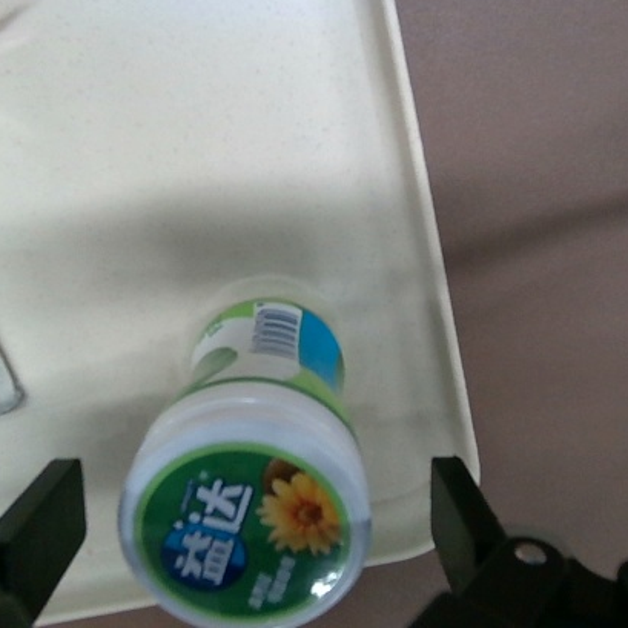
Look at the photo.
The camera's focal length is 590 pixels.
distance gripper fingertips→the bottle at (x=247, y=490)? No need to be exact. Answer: ~3 centimeters
